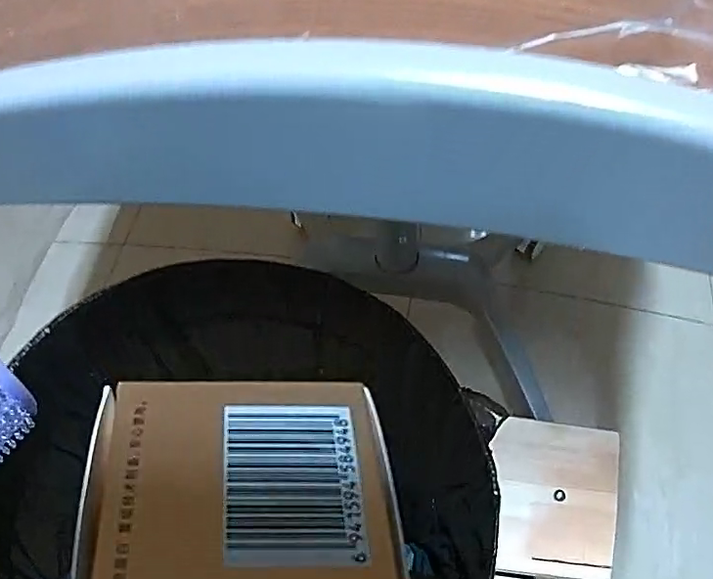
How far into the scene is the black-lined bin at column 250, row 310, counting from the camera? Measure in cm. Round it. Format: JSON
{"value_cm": 28}
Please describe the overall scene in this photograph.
The photograph looks down past the rounded grey edge of a brown table towards a pale tiled floor. A brown box bearing a barcode label is positioned over a round bin with a black lining, and a purple, bumpy-textured object is partly visible at the left edge. A light-coloured, flat-sided object with a small dark ring on it rests on the floor to the right of the bin.
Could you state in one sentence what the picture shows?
The picture shows a brown box with a barcode label over a round, black-lined bin, next to a grey-edged table on a tiled floor.
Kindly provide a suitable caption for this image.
A brown box with a barcode above a black-lined bin beside a table.
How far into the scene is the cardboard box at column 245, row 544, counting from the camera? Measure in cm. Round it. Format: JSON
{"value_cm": 8}
